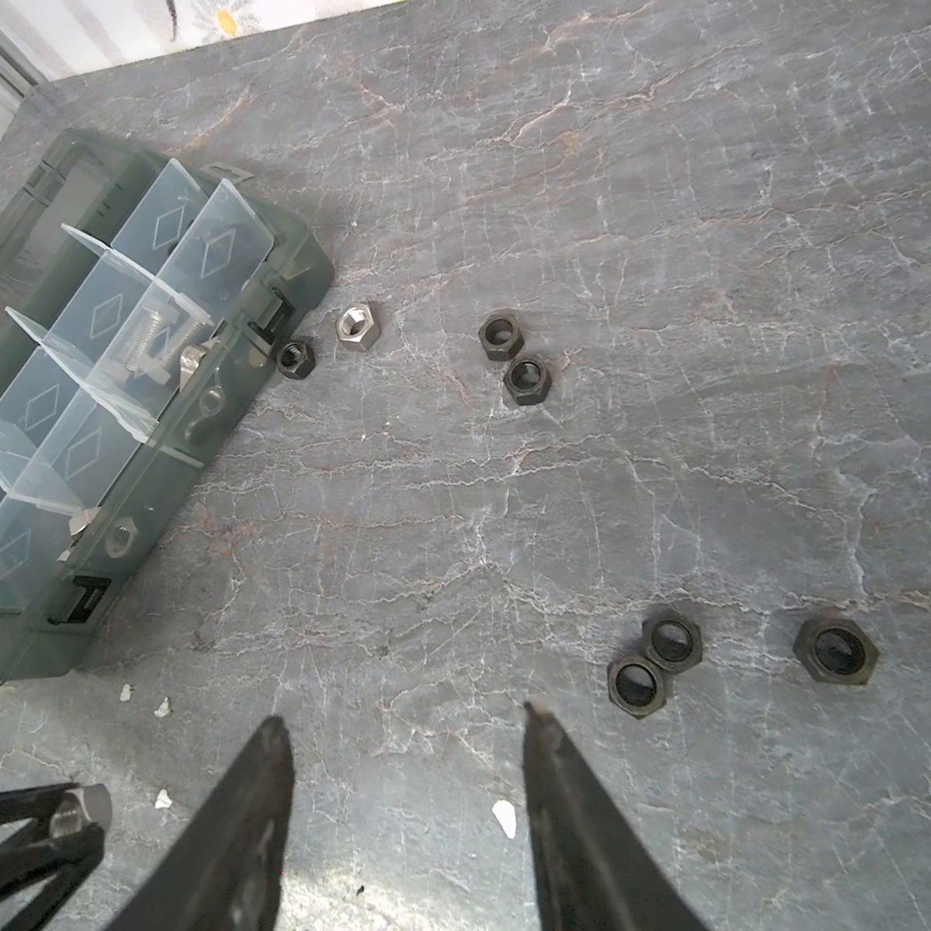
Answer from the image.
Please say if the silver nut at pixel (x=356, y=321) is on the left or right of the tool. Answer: left
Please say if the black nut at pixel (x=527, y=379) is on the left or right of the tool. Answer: right
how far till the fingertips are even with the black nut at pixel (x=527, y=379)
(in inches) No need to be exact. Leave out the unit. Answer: 8
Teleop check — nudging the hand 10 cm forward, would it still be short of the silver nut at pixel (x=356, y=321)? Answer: Yes.
